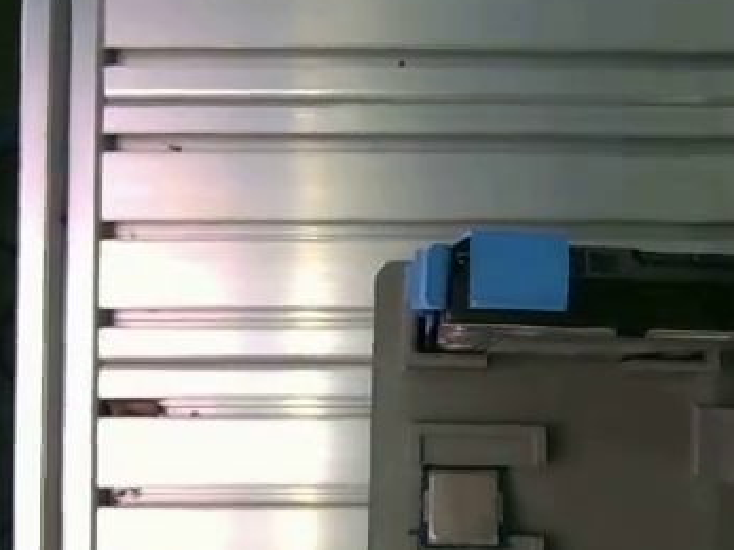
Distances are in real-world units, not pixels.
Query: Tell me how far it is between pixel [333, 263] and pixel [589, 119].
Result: 5.3 inches
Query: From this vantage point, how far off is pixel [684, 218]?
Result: 14.8 inches
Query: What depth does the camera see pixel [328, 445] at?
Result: 14.7 inches
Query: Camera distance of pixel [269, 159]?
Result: 15.5 inches
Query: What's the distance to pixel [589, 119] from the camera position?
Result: 15.2 inches
